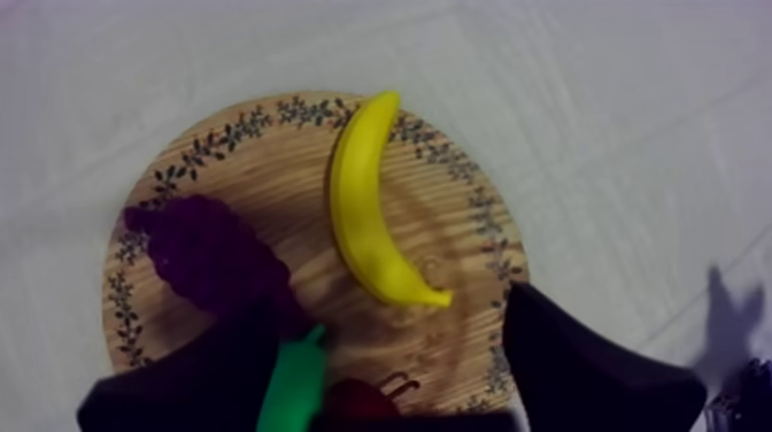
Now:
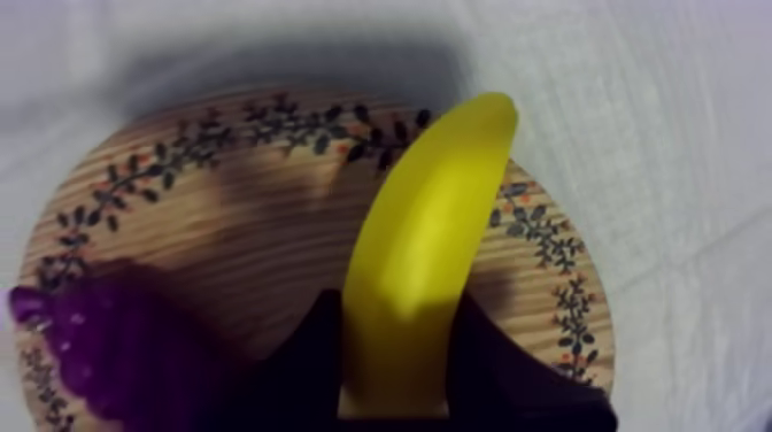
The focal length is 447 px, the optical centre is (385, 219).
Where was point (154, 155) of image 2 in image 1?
[224, 132]
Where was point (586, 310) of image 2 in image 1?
[491, 209]
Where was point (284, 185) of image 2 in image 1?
[299, 144]
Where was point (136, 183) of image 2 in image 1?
[211, 149]
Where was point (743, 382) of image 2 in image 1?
[657, 281]
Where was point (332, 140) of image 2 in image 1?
[324, 118]
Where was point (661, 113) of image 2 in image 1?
[529, 92]
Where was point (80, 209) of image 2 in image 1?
[172, 167]
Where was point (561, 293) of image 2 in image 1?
[470, 197]
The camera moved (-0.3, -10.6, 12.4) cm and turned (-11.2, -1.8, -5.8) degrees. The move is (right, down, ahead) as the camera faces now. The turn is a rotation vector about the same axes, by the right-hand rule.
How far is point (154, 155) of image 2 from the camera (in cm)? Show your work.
Match in image 1: (224, 132)
Lens distortion: too large to triangulate
Depth: about 16.6 cm
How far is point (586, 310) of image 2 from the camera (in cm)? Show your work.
Match in image 1: (491, 209)
Lens distortion: too large to triangulate
Depth: about 19.3 cm
